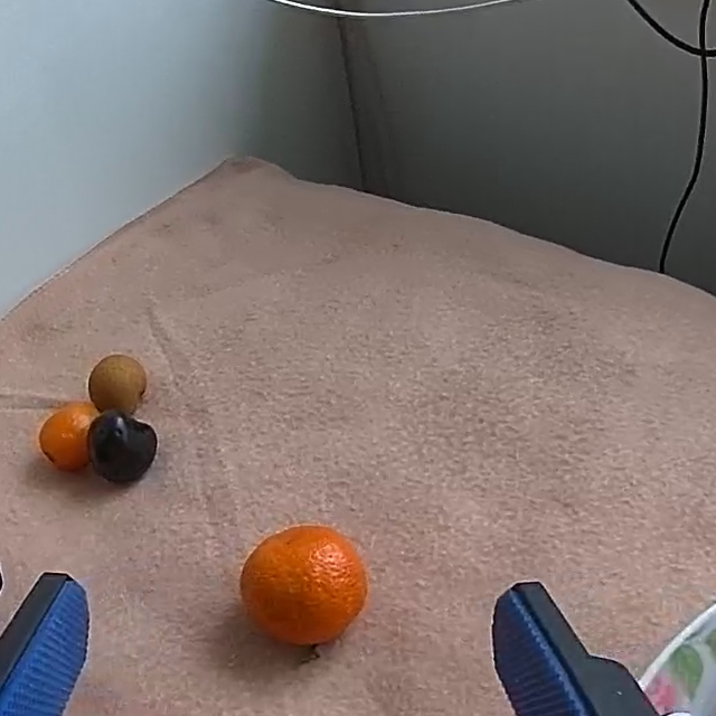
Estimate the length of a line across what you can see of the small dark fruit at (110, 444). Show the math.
Actual size ≈ 2.7 cm
Opposite edges: (88, 433), (151, 464)
Size in pixels = sqrt((151 - 88)^2 + (464 - 433)^2) = 70 px
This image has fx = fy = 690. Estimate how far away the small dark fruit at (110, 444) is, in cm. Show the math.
Distance from the camera = focal length * actual size / size in pixels = 690 * 2.7 / 70 = 26.6 cm
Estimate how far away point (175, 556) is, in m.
0.232
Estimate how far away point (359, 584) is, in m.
0.195
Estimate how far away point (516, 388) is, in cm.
25.7
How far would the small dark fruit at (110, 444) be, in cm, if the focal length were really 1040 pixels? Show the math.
Distance from the camera = focal length * actual size / size in pixels = 1040 * 2.7 / 70 = 40.1 cm
